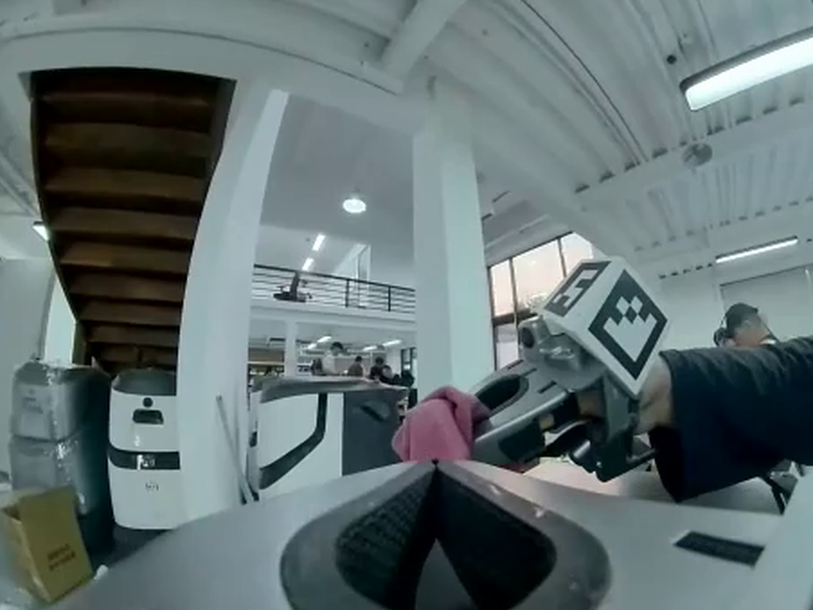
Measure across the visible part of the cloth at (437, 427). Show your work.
Physical size ≈ 4.9 cm
Endpoints: (405, 415), (474, 442)
Size in pixels = √((474 − 405)² + (442 − 415)²) = 74 px
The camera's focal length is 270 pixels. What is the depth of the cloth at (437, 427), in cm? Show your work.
Distance = focal length × physical size ÷ size in pixels = 270 × 4.9 ÷ 74 = 17.9 cm
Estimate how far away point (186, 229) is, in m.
1.374
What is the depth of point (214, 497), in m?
0.699
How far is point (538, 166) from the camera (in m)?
1.779
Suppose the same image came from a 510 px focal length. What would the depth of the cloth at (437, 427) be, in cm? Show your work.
Distance = focal length × physical size ÷ size in pixels = 510 × 4.9 ÷ 74 = 33.8 cm
